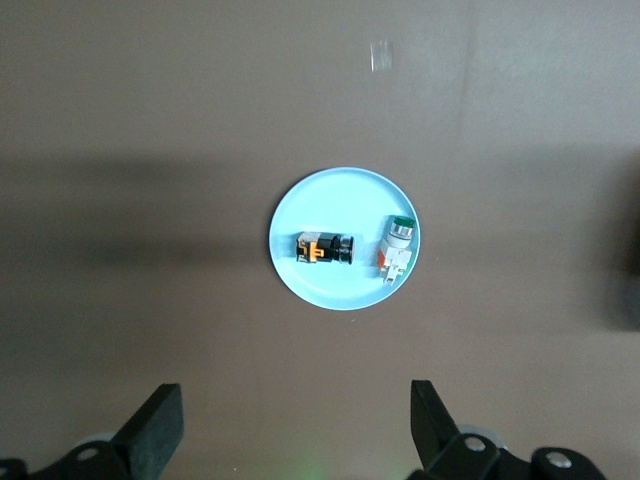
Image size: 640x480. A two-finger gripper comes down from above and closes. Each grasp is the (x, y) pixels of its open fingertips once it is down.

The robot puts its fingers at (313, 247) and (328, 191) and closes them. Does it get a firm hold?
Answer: No

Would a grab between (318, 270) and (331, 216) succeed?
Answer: Yes

